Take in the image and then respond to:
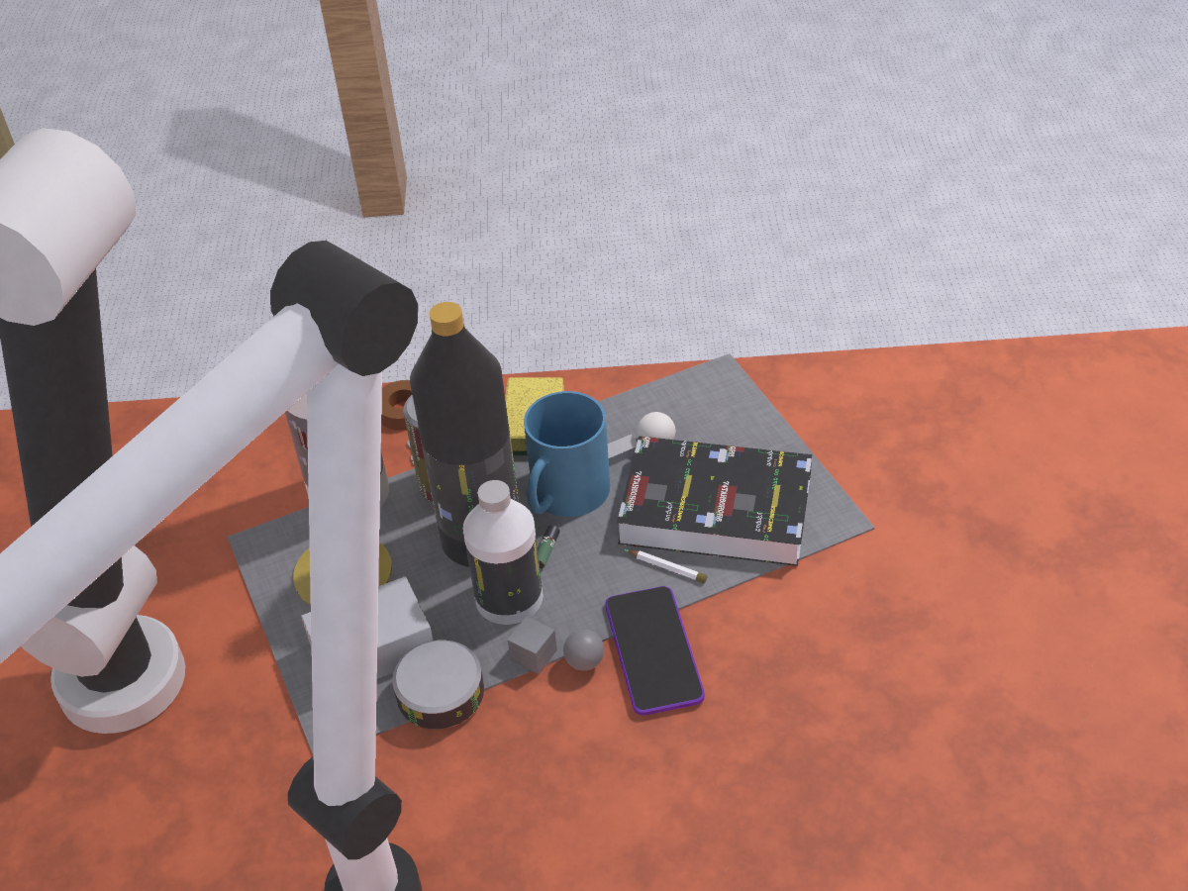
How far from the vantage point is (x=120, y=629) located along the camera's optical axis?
1329 millimetres

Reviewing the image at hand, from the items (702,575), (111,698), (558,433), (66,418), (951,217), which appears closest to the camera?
(66,418)

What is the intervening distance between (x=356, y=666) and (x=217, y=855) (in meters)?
0.380

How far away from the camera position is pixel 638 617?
4.764 feet

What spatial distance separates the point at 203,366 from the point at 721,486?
1741mm

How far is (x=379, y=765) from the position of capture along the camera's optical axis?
4.458 feet

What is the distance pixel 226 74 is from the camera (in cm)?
380.0

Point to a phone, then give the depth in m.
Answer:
(653,650), 1.422 m

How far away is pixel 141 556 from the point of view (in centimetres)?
135.6

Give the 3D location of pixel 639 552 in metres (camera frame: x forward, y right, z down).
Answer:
(1.510, 0.047, 0.112)

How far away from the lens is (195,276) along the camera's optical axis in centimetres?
320.2

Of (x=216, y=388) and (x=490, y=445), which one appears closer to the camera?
(x=216, y=388)

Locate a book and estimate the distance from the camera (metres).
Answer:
[716, 500], 1.522 metres

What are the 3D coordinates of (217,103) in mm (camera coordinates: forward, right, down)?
(3703, -960, -872)

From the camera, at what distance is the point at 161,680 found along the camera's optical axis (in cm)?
139.8

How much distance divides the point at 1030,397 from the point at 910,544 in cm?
27.2

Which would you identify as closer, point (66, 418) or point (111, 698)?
point (66, 418)

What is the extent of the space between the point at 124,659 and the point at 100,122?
2637mm

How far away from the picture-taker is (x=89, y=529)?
0.826m
